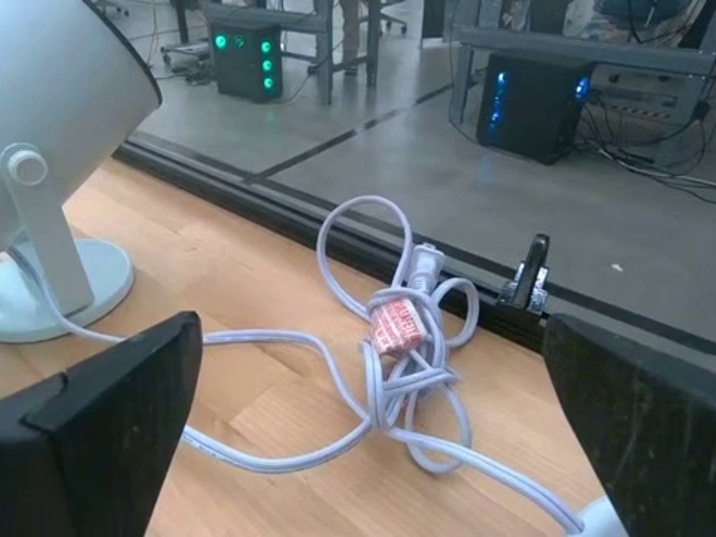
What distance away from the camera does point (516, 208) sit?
223.6 cm

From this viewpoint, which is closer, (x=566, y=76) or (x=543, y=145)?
(x=566, y=76)

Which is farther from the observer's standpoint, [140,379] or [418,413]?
[418,413]

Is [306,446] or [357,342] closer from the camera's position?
[306,446]

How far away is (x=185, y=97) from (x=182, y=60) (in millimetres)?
368

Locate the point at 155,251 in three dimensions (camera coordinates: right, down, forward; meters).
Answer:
(-0.155, -0.013, 0.362)

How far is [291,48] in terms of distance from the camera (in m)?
3.472

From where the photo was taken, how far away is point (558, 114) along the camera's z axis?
250.7 centimetres

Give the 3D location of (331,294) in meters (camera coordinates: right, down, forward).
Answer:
(-0.018, 0.017, 0.326)

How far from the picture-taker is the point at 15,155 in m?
0.226

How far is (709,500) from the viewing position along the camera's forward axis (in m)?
0.067

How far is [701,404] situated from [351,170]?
8.263ft

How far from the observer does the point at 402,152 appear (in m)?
2.708

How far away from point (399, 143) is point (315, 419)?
8.896ft

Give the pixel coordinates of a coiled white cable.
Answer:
(394,351)

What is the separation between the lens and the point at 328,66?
11.210 feet

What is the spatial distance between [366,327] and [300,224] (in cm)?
11.2

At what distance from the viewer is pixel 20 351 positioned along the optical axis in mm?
272
